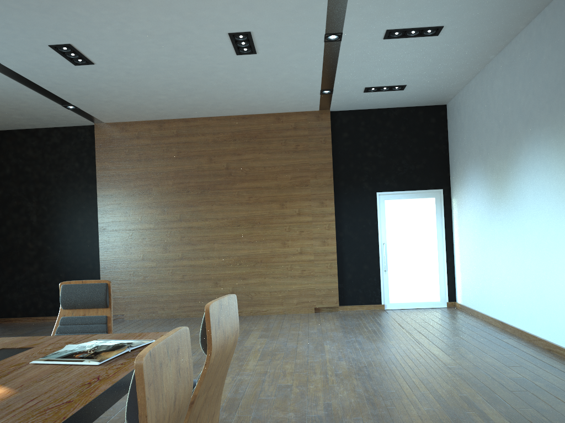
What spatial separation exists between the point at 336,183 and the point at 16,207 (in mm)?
6132

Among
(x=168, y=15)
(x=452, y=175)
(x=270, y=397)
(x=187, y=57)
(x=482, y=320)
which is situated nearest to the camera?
(x=270, y=397)

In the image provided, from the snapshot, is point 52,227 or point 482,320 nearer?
point 482,320

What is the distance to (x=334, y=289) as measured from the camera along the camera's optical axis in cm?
892

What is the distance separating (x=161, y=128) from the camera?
9128 millimetres

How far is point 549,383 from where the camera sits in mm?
4284

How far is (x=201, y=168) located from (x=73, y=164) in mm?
2484

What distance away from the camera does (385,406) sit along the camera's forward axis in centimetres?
387

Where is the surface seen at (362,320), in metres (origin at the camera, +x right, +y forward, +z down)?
(1.29, 7.89, 1.40)

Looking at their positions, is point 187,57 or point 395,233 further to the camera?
point 395,233

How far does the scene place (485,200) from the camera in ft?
23.7

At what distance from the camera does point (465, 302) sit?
8.35m

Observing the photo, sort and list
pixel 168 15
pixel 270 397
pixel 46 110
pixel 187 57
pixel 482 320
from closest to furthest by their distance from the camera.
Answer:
pixel 270 397
pixel 168 15
pixel 187 57
pixel 482 320
pixel 46 110

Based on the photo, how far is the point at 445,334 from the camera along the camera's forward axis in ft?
21.4

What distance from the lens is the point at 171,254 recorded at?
909 centimetres

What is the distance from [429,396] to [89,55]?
211 inches

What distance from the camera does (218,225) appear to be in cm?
905

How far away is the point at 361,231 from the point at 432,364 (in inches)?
165

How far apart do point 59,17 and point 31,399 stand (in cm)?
440

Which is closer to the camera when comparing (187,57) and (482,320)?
(187,57)

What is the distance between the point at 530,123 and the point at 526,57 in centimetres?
78

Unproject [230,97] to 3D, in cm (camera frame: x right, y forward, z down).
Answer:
(-84, 794, -222)

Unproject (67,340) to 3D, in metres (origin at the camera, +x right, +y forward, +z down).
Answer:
(-1.32, 3.00, 0.65)
